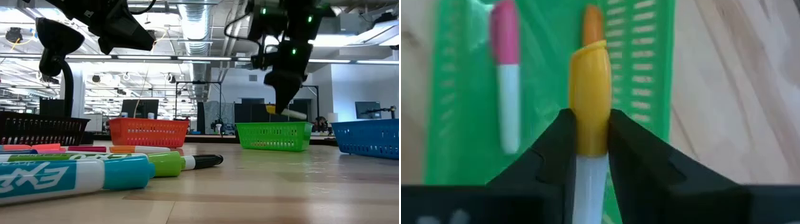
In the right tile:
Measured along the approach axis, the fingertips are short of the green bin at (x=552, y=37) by 9 cm.
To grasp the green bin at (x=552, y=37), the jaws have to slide left.
